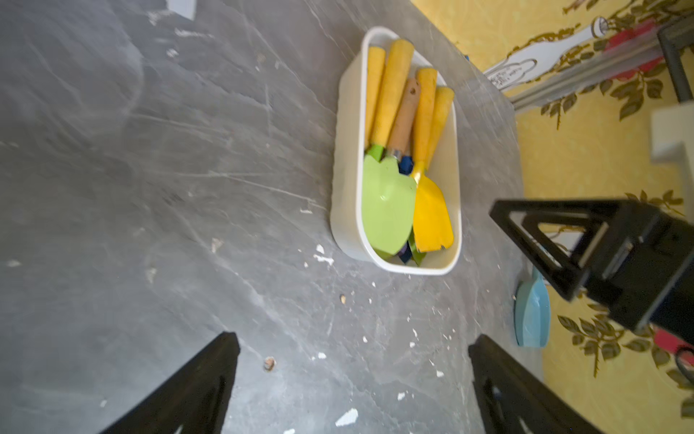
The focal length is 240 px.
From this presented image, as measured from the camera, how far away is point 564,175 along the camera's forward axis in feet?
2.049

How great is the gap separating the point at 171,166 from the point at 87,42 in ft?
0.296

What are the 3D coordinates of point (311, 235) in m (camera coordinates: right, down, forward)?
(-0.036, 0.024, 0.245)

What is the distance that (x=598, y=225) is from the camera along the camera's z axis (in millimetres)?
151

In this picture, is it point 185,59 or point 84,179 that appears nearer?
point 84,179

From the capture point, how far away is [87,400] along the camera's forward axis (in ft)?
0.468

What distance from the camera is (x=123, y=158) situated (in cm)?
16.7

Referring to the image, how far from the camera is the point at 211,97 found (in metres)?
0.207

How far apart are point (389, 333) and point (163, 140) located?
0.287m

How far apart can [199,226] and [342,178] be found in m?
0.128

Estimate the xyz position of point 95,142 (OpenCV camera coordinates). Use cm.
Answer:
(-16.7, -4.2, 16.0)

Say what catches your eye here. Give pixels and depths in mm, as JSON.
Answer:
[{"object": "blue dustpan", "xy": [531, 315], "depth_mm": 523}, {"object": "white storage box", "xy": [339, 150], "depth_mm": 259}, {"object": "yellow-bladed shovel", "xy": [432, 221], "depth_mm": 291}]

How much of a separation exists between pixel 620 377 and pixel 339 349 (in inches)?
26.01

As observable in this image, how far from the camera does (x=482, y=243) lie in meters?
0.458

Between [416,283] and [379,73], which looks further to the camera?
[416,283]

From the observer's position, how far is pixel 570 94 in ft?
2.102

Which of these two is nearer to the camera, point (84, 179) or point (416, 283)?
point (84, 179)

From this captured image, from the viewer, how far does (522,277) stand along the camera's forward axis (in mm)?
546
